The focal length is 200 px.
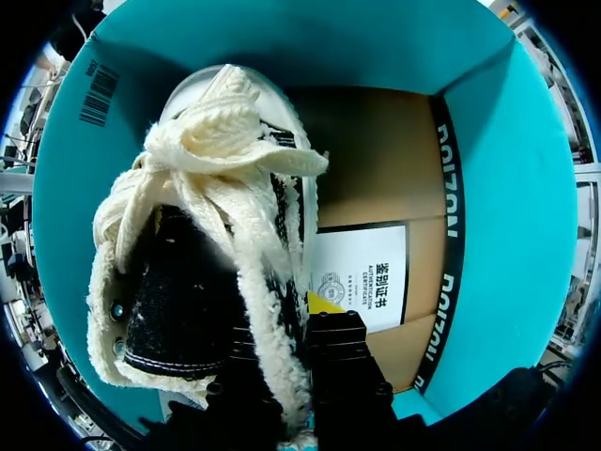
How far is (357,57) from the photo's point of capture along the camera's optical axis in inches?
4.42

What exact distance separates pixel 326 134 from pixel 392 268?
141mm

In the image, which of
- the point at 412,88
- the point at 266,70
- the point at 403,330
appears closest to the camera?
the point at 266,70

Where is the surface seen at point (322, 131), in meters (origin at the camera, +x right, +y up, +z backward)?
(0.019, 0.084, -0.167)

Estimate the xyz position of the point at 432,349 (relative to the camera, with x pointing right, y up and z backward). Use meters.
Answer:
(0.158, -0.153, -0.163)

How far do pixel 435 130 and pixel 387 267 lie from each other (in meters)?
0.157

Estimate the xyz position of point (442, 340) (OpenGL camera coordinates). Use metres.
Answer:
(0.159, -0.132, -0.151)

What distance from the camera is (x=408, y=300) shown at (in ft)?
0.576

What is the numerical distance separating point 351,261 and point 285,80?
0.578 ft

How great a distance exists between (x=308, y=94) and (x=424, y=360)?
337 millimetres

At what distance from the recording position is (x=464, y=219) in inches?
5.49

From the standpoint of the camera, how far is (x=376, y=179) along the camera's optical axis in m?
0.169

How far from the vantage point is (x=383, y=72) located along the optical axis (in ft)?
0.424

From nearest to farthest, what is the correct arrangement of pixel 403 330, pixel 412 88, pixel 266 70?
pixel 266 70 → pixel 412 88 → pixel 403 330

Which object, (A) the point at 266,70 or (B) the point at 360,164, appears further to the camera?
(B) the point at 360,164

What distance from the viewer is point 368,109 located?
16.4 cm

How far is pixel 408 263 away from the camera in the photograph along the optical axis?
17.4 cm

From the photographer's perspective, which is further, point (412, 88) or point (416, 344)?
point (416, 344)

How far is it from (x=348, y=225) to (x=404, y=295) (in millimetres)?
97

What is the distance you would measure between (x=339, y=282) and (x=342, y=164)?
4.22 inches

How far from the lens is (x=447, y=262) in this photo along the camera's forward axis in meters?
0.162

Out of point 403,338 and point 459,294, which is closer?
point 459,294

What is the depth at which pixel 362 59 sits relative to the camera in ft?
0.374
